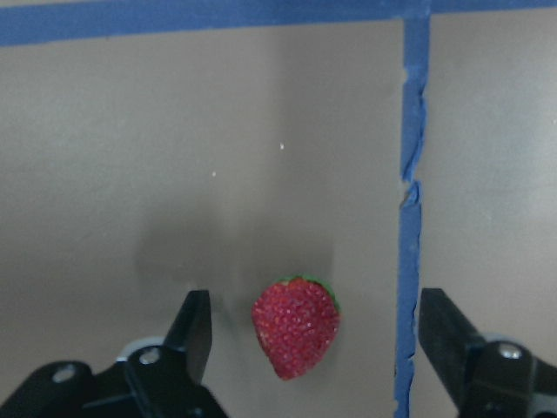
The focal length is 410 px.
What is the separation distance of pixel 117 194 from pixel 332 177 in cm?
7.5

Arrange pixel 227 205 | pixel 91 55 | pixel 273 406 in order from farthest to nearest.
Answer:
pixel 273 406 > pixel 227 205 > pixel 91 55

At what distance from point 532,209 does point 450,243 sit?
0.04m

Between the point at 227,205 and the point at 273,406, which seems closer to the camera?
the point at 227,205

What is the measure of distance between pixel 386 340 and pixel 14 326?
14.5cm

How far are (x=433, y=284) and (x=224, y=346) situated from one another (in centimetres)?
9.2

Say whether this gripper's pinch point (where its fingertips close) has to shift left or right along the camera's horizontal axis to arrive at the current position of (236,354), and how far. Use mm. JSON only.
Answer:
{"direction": "left", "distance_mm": 31}

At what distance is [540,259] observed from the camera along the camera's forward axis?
7.28 inches

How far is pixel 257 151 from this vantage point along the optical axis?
0.14 meters

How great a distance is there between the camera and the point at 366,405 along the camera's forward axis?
0.19 meters

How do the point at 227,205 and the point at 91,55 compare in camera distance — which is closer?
the point at 91,55

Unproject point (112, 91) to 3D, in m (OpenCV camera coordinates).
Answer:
(-0.053, -0.036, 0.125)

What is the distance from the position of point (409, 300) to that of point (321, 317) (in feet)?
0.17

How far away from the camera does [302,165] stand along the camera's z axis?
0.15 metres

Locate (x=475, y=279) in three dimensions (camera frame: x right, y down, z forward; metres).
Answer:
(0.084, 0.032, 0.180)

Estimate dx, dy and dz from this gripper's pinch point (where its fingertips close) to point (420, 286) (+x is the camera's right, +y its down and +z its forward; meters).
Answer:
(0.047, -0.005, 0.015)

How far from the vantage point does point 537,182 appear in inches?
6.74

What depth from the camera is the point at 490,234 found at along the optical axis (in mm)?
174

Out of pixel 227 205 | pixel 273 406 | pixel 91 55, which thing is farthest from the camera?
pixel 273 406

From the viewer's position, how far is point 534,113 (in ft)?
0.53

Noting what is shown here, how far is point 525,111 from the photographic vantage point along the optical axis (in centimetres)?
15.9

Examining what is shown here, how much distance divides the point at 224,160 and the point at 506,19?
11.3 centimetres

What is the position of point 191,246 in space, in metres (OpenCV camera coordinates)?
(-0.034, 0.014, 0.146)

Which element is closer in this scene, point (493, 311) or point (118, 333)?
point (118, 333)

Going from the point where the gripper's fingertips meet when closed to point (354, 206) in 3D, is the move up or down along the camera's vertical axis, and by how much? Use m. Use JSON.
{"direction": "up", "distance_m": 0.039}

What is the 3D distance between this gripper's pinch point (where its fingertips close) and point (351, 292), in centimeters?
1.8

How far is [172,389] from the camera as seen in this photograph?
86 mm
